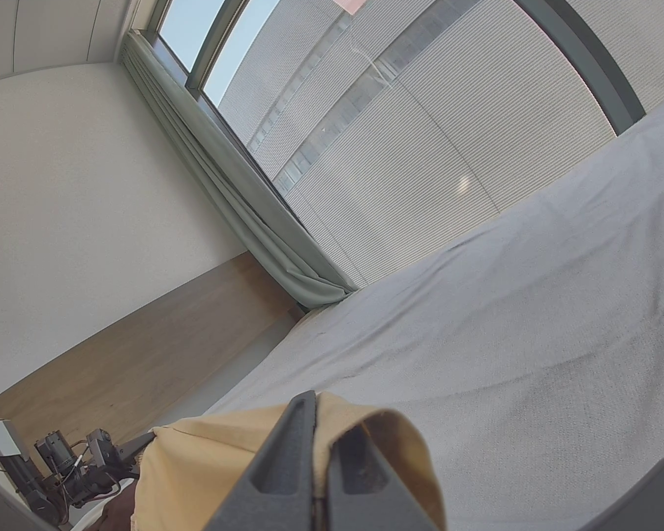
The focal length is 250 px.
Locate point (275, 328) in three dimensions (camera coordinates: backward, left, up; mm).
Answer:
(-1229, 278, -315)

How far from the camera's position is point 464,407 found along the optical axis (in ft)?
0.79

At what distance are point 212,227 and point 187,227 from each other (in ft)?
0.45

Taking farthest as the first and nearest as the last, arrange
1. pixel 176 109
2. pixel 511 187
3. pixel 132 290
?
1. pixel 176 109
2. pixel 132 290
3. pixel 511 187

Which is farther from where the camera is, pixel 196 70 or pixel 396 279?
pixel 196 70

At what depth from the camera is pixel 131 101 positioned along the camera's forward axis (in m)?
1.23

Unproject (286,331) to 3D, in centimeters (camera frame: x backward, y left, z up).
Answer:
(-126.3, 23.2, -33.7)

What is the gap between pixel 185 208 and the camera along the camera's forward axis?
4.033ft

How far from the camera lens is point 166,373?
0.82 meters

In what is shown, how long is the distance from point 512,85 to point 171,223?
1.57 meters

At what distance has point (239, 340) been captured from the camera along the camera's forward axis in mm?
1081

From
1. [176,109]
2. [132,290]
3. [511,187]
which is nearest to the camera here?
[511,187]

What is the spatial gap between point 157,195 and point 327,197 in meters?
0.91

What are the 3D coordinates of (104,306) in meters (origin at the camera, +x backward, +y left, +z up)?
(-0.798, 0.917, -0.171)

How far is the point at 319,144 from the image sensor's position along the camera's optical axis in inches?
43.25

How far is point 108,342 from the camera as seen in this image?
0.73m

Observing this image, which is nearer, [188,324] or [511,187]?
[511,187]

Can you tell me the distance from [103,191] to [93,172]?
0.14 m

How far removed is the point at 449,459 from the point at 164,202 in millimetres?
1479

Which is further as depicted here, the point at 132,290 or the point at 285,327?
the point at 285,327

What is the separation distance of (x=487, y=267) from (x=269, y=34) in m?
1.40

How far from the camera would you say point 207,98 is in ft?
4.31

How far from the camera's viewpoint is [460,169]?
2.805 ft
